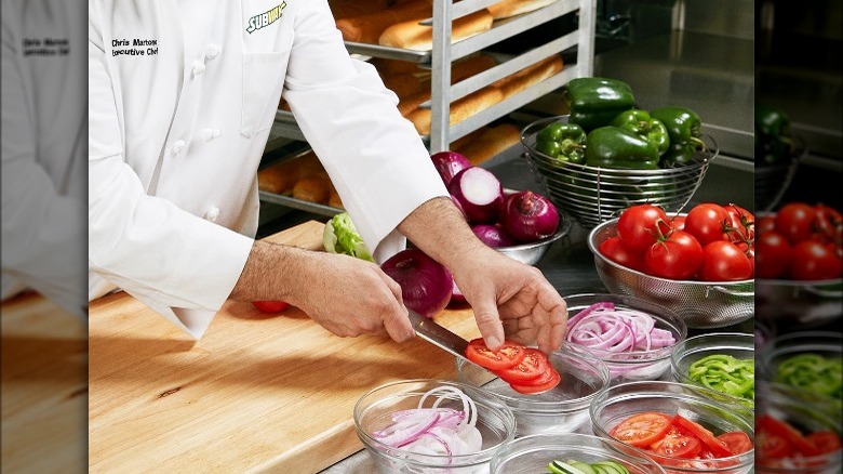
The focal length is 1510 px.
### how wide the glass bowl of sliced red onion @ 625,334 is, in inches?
Best guess: 5.4 in.

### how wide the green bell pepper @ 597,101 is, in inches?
Best guess: 3.2 in.

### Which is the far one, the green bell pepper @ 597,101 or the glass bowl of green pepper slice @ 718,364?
The green bell pepper, I'd say.

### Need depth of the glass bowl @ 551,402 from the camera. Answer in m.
Around 1.718 m.

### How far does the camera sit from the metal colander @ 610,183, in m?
The depth is 2.199 m.

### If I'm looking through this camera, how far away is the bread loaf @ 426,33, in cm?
That's 269.8 cm.

